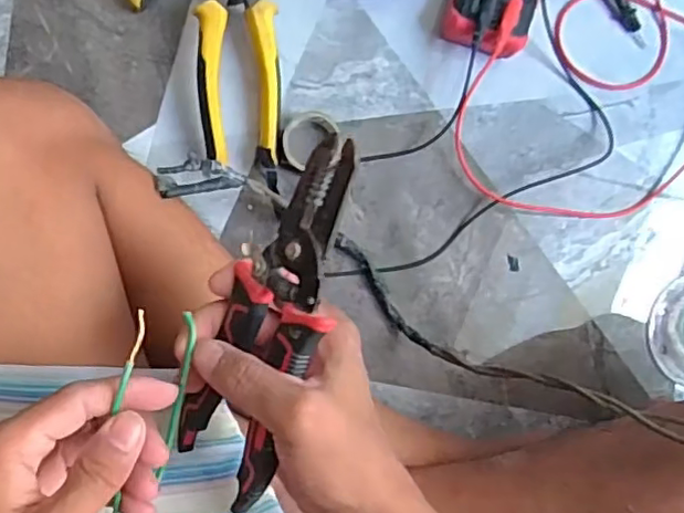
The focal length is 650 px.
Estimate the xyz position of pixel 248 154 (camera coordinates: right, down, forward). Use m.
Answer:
(-0.073, -0.075, 0.488)

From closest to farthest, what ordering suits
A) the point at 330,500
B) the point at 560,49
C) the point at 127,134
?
the point at 330,500, the point at 127,134, the point at 560,49

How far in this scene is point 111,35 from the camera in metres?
0.473

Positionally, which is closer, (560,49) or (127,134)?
(127,134)

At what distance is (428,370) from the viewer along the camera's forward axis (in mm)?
515

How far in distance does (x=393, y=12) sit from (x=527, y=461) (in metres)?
0.334

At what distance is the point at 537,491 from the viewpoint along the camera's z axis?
411 millimetres

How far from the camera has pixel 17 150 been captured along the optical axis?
323 mm

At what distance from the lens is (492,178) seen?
52.6cm

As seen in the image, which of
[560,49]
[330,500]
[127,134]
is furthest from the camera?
[560,49]

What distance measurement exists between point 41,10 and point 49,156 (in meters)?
0.190

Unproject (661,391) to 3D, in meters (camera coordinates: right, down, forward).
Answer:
(0.247, 0.110, 0.552)

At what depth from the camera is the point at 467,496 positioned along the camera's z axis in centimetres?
41.4

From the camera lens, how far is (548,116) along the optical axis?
0.535 m

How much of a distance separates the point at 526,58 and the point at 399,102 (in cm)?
9.8

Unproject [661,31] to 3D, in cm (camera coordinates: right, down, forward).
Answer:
(23.4, -16.6, 54.5)

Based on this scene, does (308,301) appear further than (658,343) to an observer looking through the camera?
No

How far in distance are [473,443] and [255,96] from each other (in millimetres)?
295

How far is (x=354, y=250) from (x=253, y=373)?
22.9 cm

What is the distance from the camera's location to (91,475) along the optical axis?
0.251m

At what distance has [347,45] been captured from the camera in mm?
507

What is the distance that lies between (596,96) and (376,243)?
0.202 meters

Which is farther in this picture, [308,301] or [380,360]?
[380,360]
